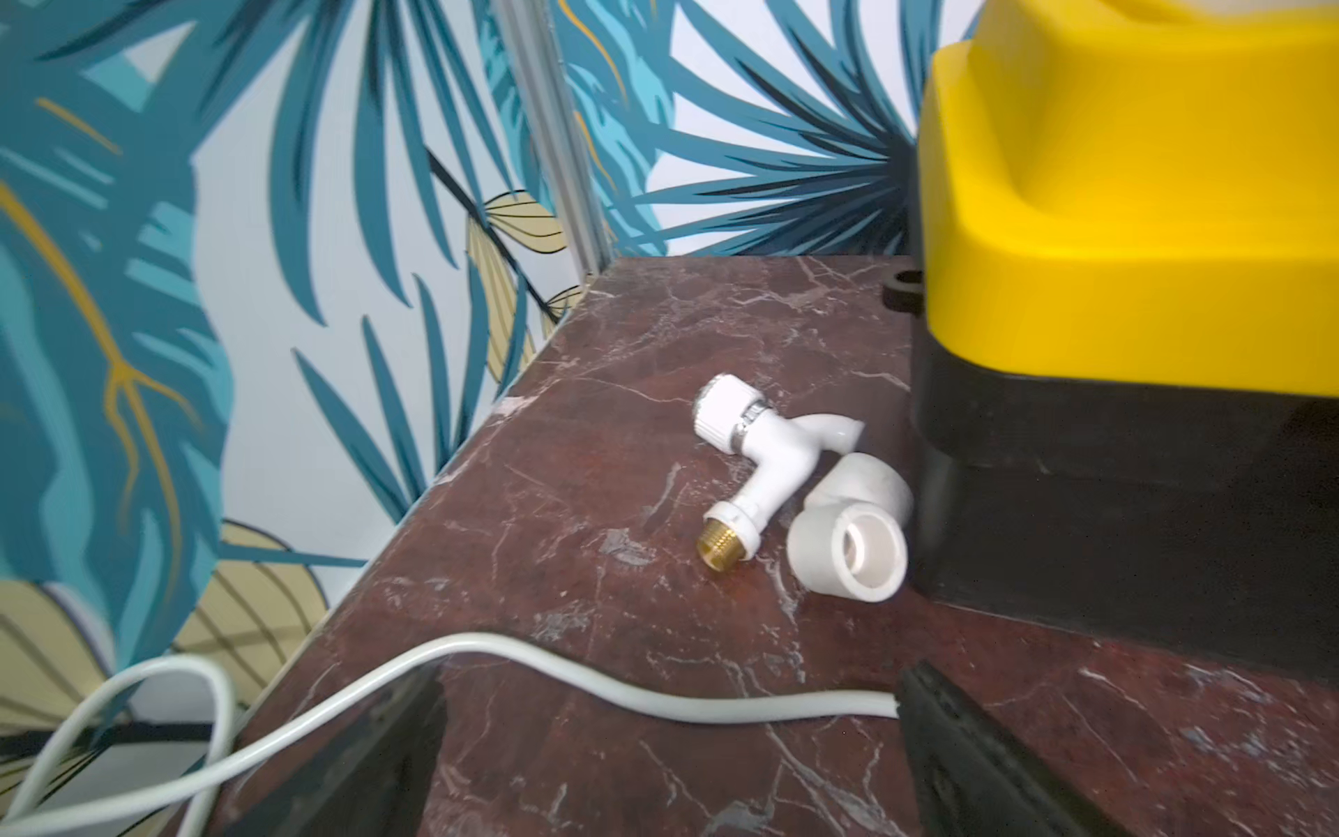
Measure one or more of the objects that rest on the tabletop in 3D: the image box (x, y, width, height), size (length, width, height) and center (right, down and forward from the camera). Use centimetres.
- white pipe elbow fitting: [787, 453, 126, 149], [6.0, 4.1, 5.1], [7.7, 4.7, 19.6] cm

